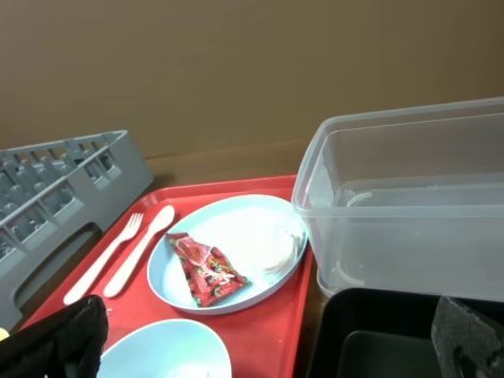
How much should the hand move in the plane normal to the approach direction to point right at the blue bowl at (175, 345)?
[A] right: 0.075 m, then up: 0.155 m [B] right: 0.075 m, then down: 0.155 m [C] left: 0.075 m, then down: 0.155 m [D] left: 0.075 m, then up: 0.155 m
C
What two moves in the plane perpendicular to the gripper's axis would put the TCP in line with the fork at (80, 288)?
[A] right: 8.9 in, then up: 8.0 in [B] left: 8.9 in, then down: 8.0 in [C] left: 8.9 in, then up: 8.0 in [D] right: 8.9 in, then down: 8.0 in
B
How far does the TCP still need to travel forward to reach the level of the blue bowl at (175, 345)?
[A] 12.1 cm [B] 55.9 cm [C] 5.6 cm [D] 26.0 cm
A
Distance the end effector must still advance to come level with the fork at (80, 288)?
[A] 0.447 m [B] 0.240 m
B
